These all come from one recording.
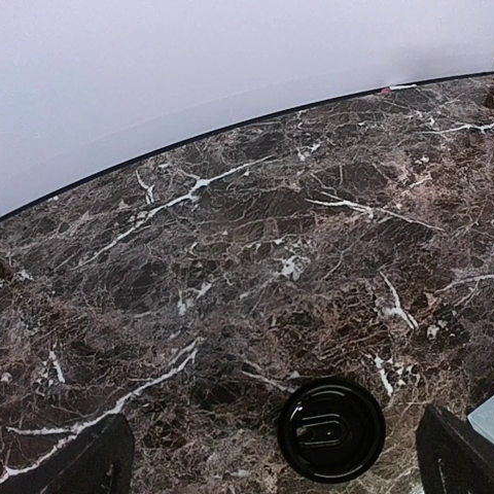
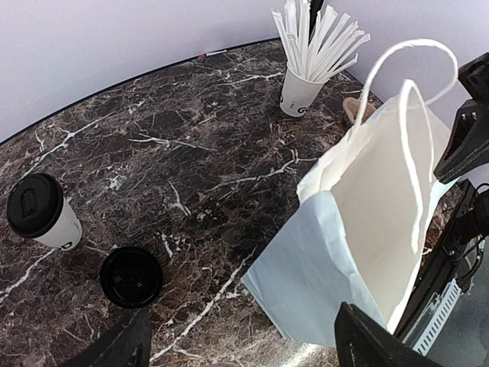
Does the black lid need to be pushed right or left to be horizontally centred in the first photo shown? left
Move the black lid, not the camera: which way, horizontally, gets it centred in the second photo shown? right
